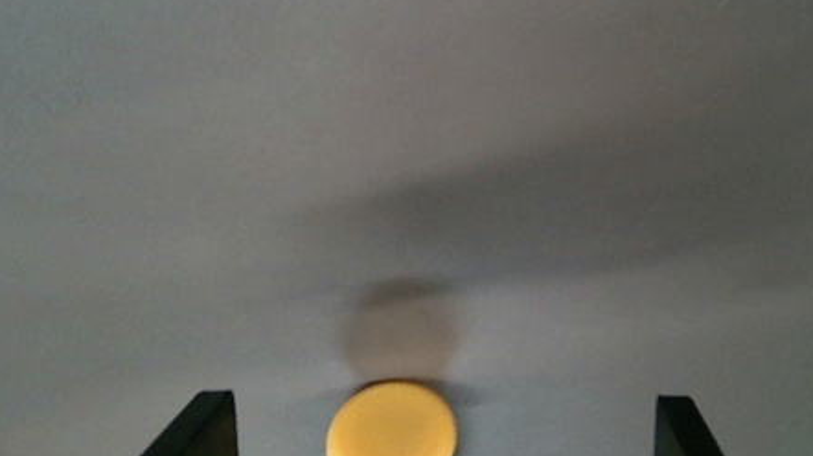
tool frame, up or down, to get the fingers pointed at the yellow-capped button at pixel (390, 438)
Down

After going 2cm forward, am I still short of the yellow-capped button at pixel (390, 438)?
Yes

